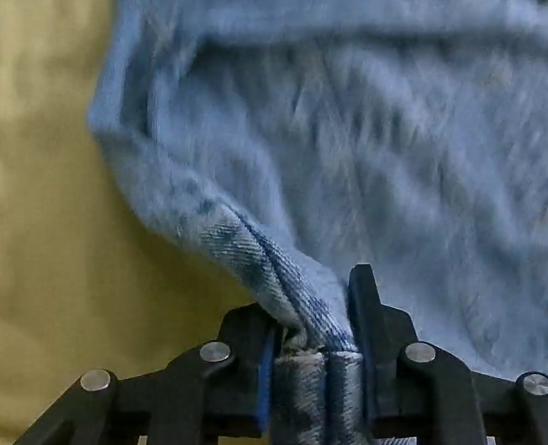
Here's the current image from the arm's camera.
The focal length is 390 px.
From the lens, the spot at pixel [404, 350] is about 0.08m away.
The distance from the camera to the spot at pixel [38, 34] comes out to 0.21m.
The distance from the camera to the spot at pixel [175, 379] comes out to 0.07m.
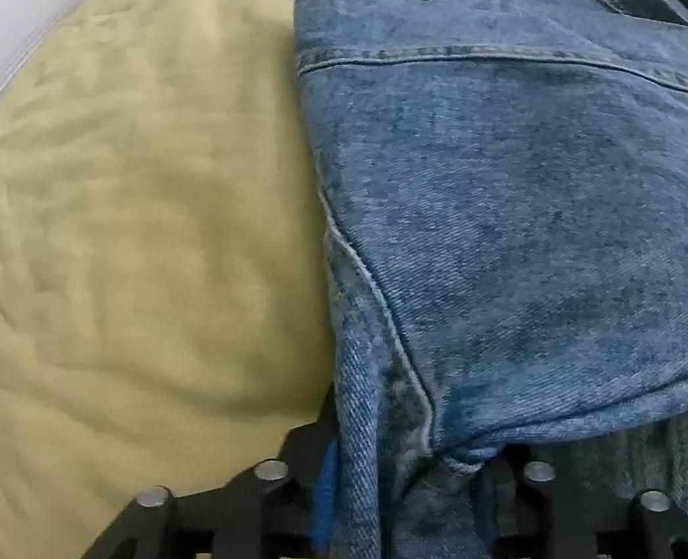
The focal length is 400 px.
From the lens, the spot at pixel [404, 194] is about 0.12m away.
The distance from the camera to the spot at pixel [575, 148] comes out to 0.11m.
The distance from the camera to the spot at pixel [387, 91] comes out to 0.14m.
